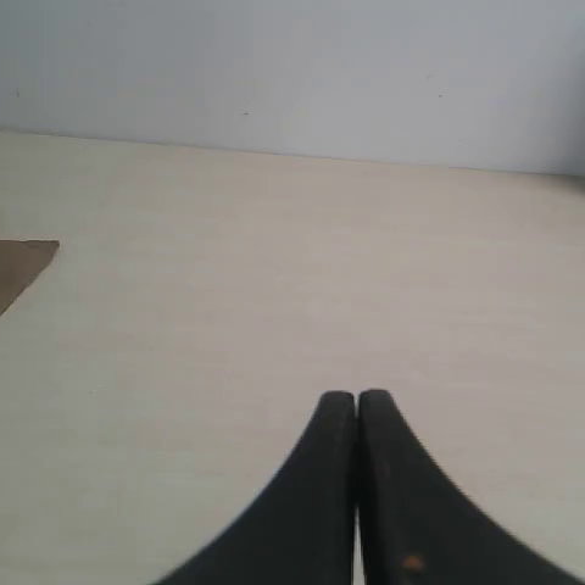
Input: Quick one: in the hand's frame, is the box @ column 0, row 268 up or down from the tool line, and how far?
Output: down 8.2 centimetres
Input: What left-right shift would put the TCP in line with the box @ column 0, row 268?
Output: left 25.4 centimetres
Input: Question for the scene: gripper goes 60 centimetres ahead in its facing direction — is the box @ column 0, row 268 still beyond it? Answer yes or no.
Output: no
